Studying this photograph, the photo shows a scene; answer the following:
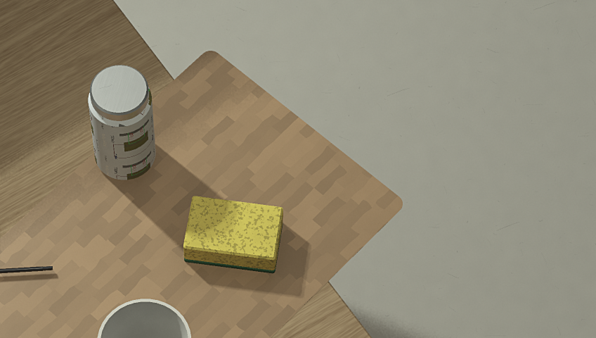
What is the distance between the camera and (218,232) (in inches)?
97.11

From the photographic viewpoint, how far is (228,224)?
2.471 metres

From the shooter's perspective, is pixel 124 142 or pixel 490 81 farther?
pixel 490 81

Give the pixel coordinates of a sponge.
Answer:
[233, 234]

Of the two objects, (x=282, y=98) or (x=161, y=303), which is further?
(x=282, y=98)

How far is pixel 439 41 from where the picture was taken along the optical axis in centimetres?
354.2

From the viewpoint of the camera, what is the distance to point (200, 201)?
2.483m

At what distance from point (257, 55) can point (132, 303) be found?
1207mm

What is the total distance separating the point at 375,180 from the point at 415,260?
0.845m

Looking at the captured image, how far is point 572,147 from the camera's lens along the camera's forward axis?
136.22 inches

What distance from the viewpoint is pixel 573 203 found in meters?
3.416

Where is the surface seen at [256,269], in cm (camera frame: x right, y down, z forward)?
(-4.1, 10.1, 247.8)

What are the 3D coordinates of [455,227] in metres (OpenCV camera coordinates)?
(0.217, 0.081, 3.395)

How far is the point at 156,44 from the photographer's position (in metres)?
3.533

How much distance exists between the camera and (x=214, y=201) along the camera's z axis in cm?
248.3

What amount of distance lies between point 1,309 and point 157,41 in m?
1.129

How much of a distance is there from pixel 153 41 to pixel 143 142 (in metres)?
1.072

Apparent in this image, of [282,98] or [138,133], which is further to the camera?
[282,98]
